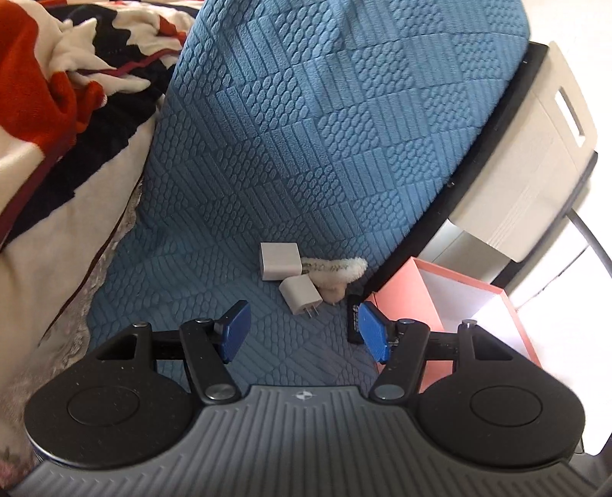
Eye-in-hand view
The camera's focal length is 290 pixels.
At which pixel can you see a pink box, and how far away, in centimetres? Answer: (405,301), 37.5 cm
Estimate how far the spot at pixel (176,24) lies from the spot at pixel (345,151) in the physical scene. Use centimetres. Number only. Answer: 42.7
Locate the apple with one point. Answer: No apple visible.
